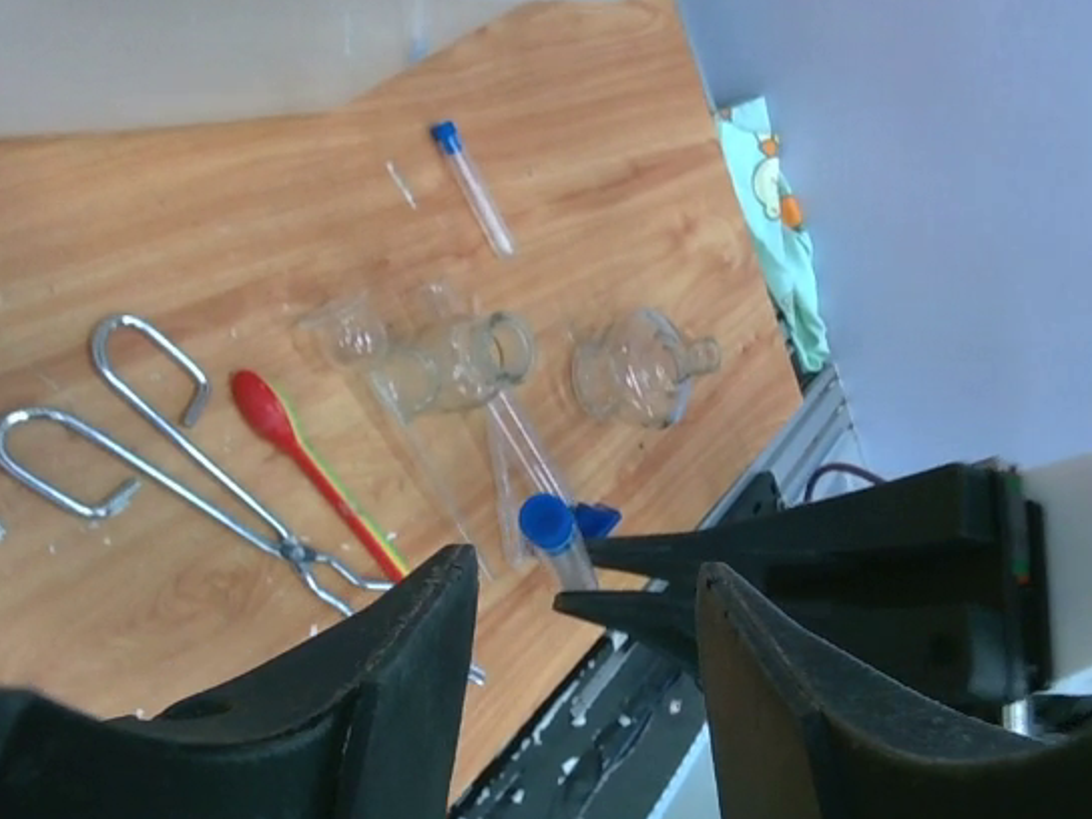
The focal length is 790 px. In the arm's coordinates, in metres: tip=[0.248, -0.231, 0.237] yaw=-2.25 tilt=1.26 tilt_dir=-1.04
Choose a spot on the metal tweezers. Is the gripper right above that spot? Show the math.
Metal tweezers: at (298, 553)
Spot straight below the gripper: (138, 591)
Gap right in the image ≈ 0.063 m
Gap up in the image ≈ 0.022 m
Image right, in the arm's axes = (cos(yaw), sin(yaw)) = (cos(-2.25), sin(-2.25)) = (-0.628, -0.778)
Image up, in the arm's axes = (-sin(yaw), cos(yaw)) = (0.778, -0.628)
Move = gap right · image right + gap up · image up = 0.063 · (-0.628, -0.778) + 0.022 · (0.778, -0.628) = (-0.022, -0.063) m
New position = tip + move = (0.248, -0.231) + (-0.022, -0.063) = (0.226, -0.294) m
Distance to move = √((-0.022)² + (-0.063)²) = 0.067 m
Lined up (within 0.02 m)? 0.067 ≥ 0.02, so no
